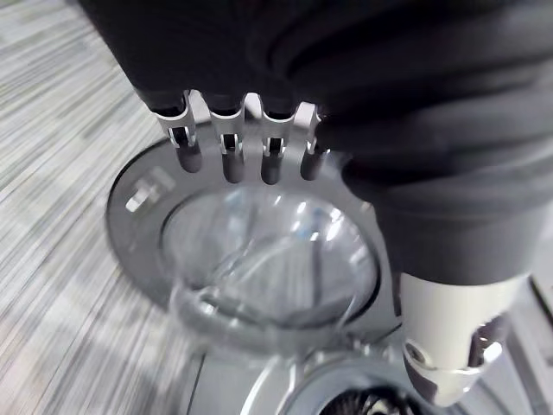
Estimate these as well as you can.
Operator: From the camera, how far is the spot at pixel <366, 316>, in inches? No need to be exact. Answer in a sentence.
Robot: The camera sees the spot at pixel <366, 316> at a depth of 15 inches.
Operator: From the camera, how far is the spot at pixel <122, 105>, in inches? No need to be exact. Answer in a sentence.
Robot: The camera sees the spot at pixel <122, 105> at a depth of 33 inches.
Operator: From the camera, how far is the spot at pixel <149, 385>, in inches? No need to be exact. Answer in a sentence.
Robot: The camera sees the spot at pixel <149, 385> at a depth of 22 inches.
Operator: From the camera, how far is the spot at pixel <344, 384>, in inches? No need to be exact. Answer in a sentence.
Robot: The camera sees the spot at pixel <344, 384> at a depth of 18 inches.
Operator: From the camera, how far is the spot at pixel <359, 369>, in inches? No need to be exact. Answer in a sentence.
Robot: The camera sees the spot at pixel <359, 369> at a depth of 17 inches.
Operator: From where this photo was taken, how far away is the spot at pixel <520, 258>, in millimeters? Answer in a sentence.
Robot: The distance between the lens and the spot at pixel <520, 258> is 64 millimeters.
